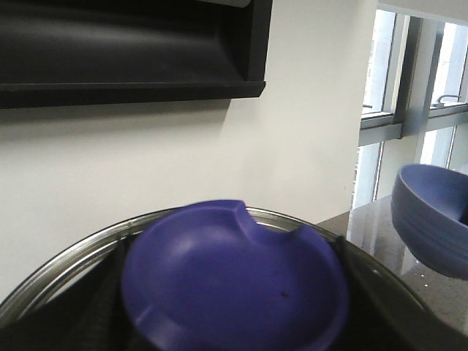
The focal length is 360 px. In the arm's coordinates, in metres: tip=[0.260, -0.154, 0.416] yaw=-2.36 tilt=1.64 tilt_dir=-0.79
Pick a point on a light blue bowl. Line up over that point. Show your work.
Light blue bowl: pixel (437, 224)
Going straight down, the gripper lands at: (233, 263)
Error right in the picture ~ 0.179 m
Error up in the picture ~ 0.183 m
Picture right, in the arm's axes = (cos(yaw), sin(yaw)) = (cos(-2.36), sin(-2.36)) = (-0.710, -0.704)
Picture up, in the arm's axes = (-sin(yaw), cos(yaw)) = (0.704, -0.710)
Move = error right * picture right + error up * picture up = 0.179 * (-0.710, -0.704) + 0.183 * (0.704, -0.710) = (0.002, -0.256) m
Goal = tip + move = (0.260, -0.154) + (0.002, -0.256) = (0.262, -0.410) m
Distance to move = sqrt(0.002**2 + (-0.256)**2) = 0.256 m
Lined up before the move (within 0.02 m)? 0.256 >= 0.02, so no
